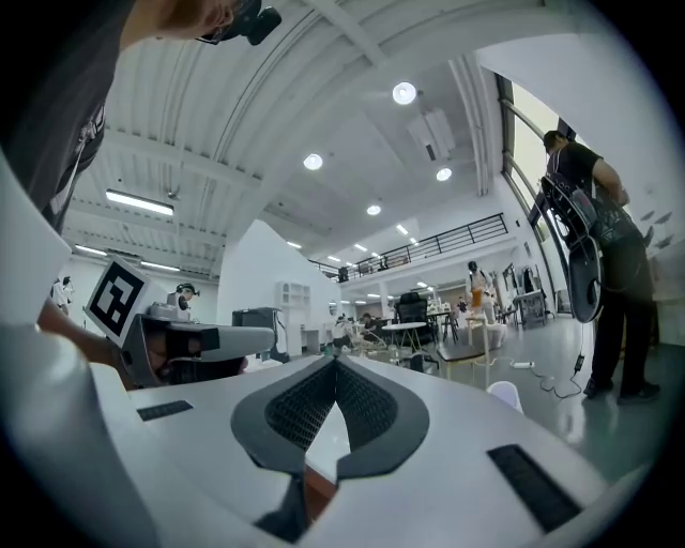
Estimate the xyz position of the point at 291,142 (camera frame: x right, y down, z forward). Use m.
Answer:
(-0.479, -1.330, 1.316)

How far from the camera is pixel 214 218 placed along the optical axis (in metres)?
2.443

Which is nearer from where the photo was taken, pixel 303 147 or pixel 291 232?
pixel 303 147

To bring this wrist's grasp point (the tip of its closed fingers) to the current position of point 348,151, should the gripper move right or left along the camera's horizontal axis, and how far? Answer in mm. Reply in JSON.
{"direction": "right", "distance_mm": 268}

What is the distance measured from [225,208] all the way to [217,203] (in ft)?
0.485

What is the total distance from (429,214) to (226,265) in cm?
706.5

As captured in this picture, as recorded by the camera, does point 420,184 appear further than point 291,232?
No

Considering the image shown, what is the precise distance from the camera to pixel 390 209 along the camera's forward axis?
6695 millimetres

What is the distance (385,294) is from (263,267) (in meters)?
4.733

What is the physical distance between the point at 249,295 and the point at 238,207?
1.927m

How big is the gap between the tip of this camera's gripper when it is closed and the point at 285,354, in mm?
3096

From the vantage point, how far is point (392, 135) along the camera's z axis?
3.593m

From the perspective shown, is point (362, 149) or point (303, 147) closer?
point (303, 147)

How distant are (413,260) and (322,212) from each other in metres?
4.430

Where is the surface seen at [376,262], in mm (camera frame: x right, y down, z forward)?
(1721, -631, 7542)

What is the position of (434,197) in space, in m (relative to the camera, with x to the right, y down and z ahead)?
(3.737, -3.124, 5.547)

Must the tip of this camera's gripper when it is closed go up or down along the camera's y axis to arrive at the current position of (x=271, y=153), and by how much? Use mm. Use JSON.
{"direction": "up", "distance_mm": 1460}

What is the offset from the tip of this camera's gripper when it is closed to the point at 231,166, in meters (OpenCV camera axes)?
(-1.326, -1.409, 1.452)

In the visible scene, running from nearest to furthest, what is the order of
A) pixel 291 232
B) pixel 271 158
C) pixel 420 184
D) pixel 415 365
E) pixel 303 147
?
1. pixel 415 365
2. pixel 303 147
3. pixel 271 158
4. pixel 420 184
5. pixel 291 232

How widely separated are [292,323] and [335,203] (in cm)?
507.7

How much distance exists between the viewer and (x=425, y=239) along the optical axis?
6004mm

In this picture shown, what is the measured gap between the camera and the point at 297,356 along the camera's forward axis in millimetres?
3424

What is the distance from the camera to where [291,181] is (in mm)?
5169

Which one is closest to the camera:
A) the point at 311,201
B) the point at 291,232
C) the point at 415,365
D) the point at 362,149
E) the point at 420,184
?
the point at 415,365

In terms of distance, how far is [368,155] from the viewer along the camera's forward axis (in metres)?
4.353

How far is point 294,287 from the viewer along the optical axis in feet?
14.548

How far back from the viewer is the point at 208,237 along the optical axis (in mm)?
2783
